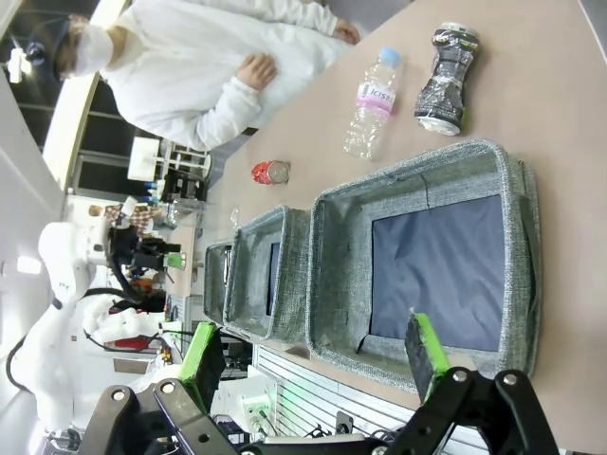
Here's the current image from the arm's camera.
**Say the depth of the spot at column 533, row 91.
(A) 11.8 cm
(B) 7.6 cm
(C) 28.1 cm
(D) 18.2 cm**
C

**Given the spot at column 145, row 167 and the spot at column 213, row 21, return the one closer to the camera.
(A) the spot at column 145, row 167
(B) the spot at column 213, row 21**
B

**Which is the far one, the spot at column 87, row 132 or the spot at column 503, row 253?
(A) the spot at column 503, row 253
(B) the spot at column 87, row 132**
B

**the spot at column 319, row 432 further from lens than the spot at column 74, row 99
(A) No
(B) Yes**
A

